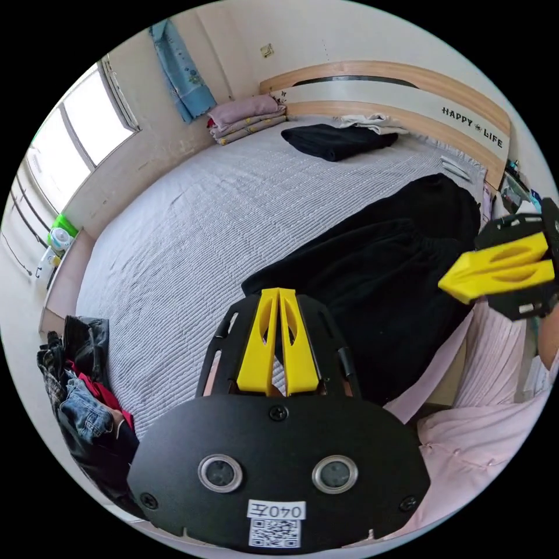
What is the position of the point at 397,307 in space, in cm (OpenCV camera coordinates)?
(18.0, 3.4, 21.7)

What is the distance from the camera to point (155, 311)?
0.367 metres

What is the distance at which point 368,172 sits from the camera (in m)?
0.474

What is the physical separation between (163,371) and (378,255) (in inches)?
19.42

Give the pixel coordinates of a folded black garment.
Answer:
(338,140)

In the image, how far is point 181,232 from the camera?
1.734 ft

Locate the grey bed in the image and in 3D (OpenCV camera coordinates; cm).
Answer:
[204,221], at (-27.5, -22.5, 51.8)

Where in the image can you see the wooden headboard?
(396, 93)

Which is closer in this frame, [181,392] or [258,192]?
[181,392]

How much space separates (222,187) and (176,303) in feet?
1.834

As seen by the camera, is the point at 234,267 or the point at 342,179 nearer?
the point at 234,267

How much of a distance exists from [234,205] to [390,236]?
1.596 ft

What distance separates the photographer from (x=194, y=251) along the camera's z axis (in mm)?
445

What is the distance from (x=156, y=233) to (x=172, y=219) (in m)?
0.101

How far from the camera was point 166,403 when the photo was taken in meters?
0.236

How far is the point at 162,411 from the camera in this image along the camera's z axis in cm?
22.7

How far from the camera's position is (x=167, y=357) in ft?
0.948

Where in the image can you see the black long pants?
[378, 262]

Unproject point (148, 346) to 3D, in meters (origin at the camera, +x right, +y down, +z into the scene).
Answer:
(-0.341, 0.157, 0.318)

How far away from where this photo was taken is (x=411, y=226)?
10.63 inches

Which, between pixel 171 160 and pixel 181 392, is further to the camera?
pixel 171 160
